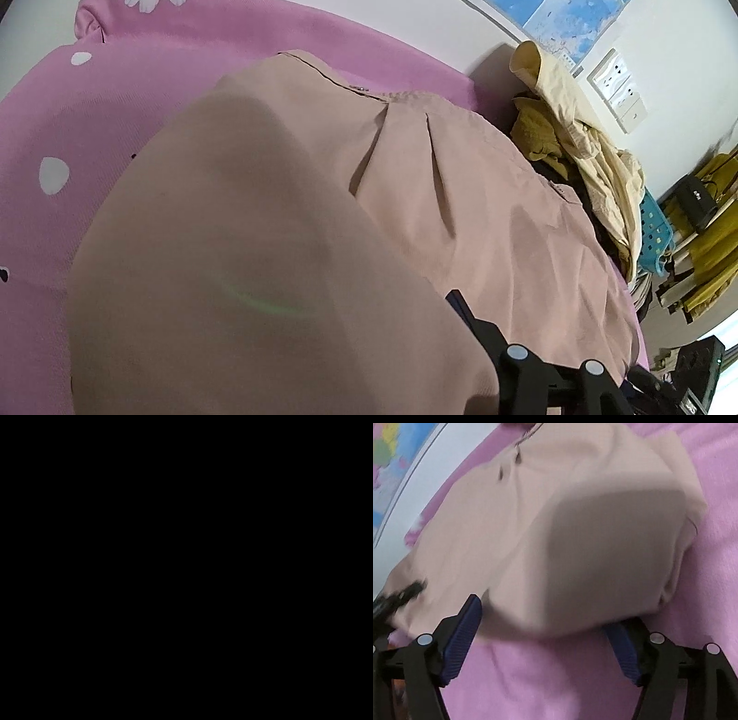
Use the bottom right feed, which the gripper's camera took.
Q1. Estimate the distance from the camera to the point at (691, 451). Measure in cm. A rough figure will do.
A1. 12 cm.

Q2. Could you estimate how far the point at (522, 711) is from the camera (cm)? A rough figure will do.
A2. 13 cm.

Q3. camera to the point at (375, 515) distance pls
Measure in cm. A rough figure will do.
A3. 54 cm.

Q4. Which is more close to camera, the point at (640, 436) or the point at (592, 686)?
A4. The point at (592, 686).

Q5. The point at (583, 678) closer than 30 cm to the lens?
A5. Yes.

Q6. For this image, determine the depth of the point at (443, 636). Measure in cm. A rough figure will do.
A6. 8 cm.

